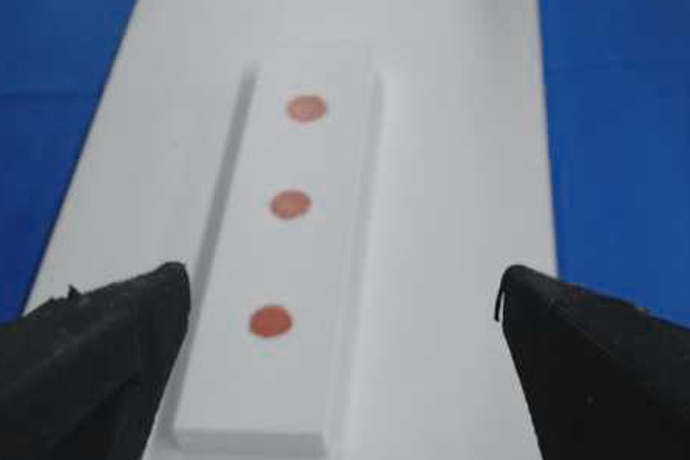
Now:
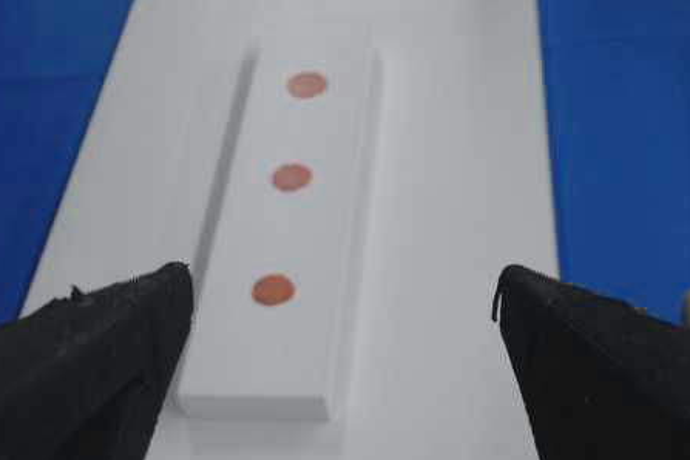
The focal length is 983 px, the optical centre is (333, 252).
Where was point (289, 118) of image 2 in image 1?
[288, 141]
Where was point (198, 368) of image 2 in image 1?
[194, 401]
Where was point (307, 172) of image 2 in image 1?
[306, 199]
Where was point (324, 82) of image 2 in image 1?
[324, 106]
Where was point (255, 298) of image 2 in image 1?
[252, 329]
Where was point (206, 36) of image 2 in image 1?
[204, 52]
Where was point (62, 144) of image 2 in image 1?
[58, 162]
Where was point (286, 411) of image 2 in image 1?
[282, 446]
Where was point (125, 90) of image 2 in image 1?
[123, 107]
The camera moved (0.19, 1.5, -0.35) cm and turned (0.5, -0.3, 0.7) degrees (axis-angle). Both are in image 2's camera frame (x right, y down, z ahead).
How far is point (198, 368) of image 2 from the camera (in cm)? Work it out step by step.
In image 1: (194, 401)
Lens distortion: small
With the camera's turn undone = (194, 401) rotated by (-0.5, 0.3, -0.7) degrees = (201, 411)
Parallax in y = 411 - 368 = 43 px
Pixels from centre = 411 - 252 = 159 px
Depth = (focal length × move down - pixels from centre × move ahead) / parallax = (983 × 1.5 - 159 × (-0.35)) / 43 = (1474.5 - (-55.65)) / 43 = 1530.15 / 43 = 35.6 cm
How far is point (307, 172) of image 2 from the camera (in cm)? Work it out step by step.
In image 1: (306, 199)
Lens distortion: small
With the camera's turn undone = (306, 199) rotated by (-0.5, 0.3, -0.7) degrees = (311, 208)
Parallax in y = 208 - 172 = 36 px
Pixels from centre = 208 - 252 = -44 px
Depth = (focal length × move down - pixels from centre × move ahead) / parallax = (983 × 1.5 - (-44) × (-0.35)) / 36 = (1474.5 - 15.4) / 36 = 1459.1 / 36 = 40.5 cm
